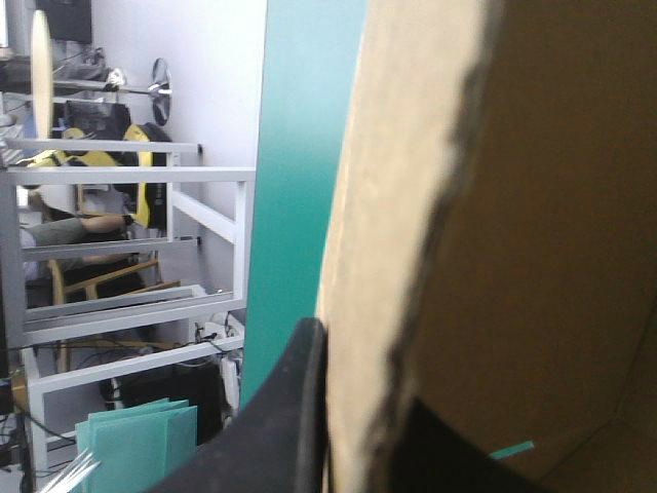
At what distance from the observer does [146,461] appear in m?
2.37

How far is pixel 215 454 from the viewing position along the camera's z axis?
6.7cm

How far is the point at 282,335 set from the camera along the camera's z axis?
53.3cm

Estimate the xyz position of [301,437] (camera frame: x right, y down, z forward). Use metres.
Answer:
(-0.003, 0.030, 0.071)

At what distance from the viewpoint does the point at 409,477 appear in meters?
0.06

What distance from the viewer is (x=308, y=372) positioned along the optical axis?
0.09 m

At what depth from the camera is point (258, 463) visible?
64 millimetres

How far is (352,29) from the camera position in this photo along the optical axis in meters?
0.42

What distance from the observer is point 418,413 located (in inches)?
3.03

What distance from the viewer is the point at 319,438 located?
79 mm

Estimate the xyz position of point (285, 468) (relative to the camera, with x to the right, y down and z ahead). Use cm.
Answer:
(-0.5, 3.0, 6.3)
